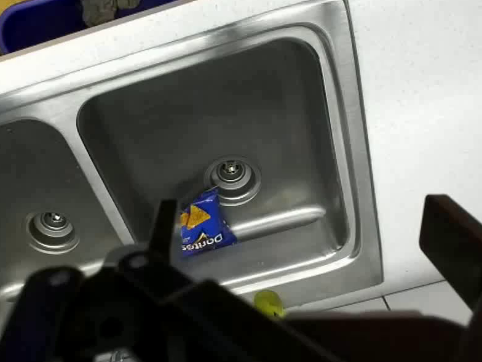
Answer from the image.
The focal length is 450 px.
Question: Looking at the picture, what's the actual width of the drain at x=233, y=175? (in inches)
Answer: 3 inches.

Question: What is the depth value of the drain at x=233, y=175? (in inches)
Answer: 33 inches.

